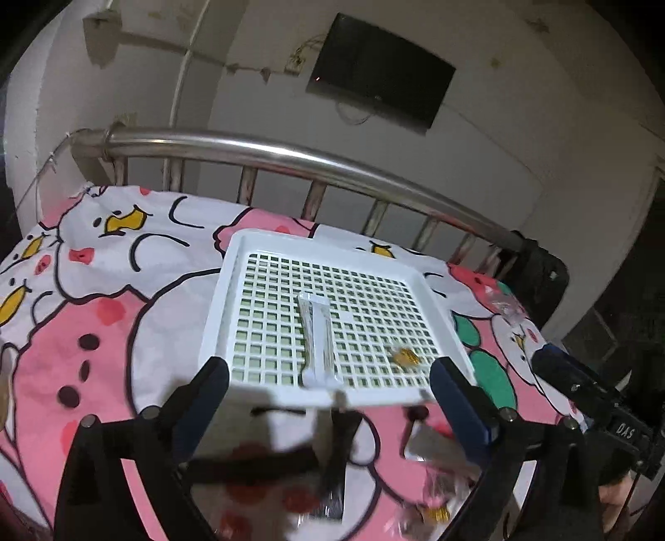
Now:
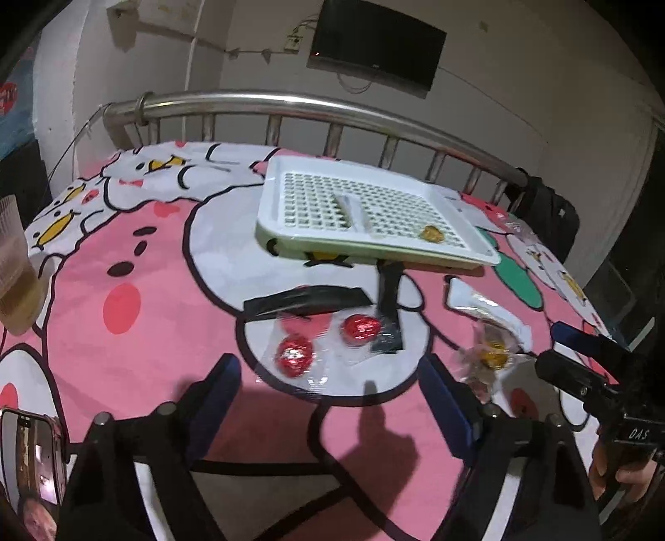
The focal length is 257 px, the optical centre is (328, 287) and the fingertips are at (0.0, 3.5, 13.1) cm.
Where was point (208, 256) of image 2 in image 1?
[149, 399]
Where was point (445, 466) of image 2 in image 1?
out of view
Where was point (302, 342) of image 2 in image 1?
[239, 521]
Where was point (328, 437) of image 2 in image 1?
out of view
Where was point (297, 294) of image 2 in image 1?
[239, 460]
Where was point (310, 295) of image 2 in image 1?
[252, 464]
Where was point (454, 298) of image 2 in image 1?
[412, 448]
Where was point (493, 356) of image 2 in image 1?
[439, 511]
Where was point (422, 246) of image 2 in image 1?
[386, 398]
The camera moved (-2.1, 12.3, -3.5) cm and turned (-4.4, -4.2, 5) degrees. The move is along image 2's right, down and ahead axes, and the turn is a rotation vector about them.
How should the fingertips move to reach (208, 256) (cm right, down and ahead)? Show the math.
Match in image 1: (149, 399)
Lens distortion: too large to triangulate
Depth by eye ≈ 21.7 cm
Right of the camera ≈ -11.1 cm
Down from the camera ≈ -2.8 cm
Offset = (right, down, depth) − fingertips = (-11.1, -2.8, 21.7) − (0.0, 3.5, 13.1) = (-11.1, -6.3, 8.6) cm
Would closing now pinch that exact spot? no
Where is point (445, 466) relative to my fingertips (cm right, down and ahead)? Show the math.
Match in image 1: out of view, so can't triangulate
Depth by eye ≈ 13.1 cm
Right of the camera ≈ 8.1 cm
Down from the camera ≈ 12.3 cm
Offset = (right, down, depth) − fingertips = (8.1, 12.3, 13.1) − (0.0, 3.5, 13.1) = (8.1, 8.8, 0.0) cm
Would closing now pinch that exact spot? no
